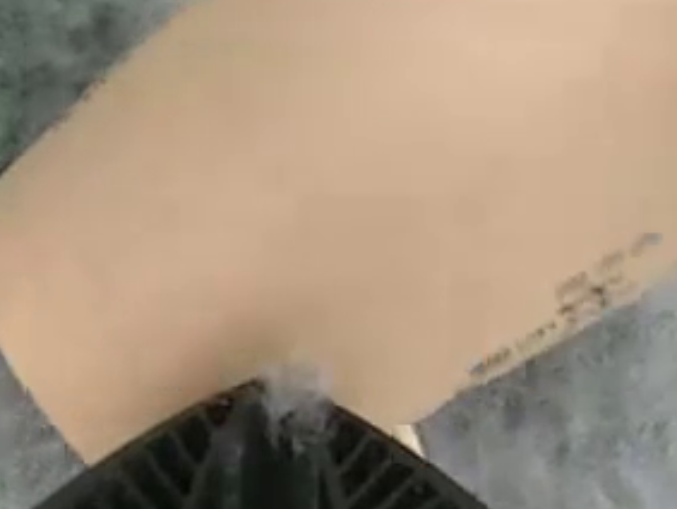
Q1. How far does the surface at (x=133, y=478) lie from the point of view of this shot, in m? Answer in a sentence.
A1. The z-distance from the camera to the surface at (x=133, y=478) is 0.113 m.

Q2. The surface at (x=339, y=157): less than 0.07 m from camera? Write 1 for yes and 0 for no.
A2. 0

